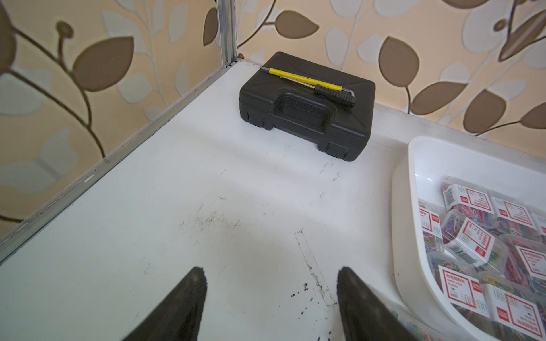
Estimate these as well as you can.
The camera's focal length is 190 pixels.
Aligning the claw with the black hard case at (307, 108) in the gripper's frame takes 6.3cm to the right and 2.5cm up.
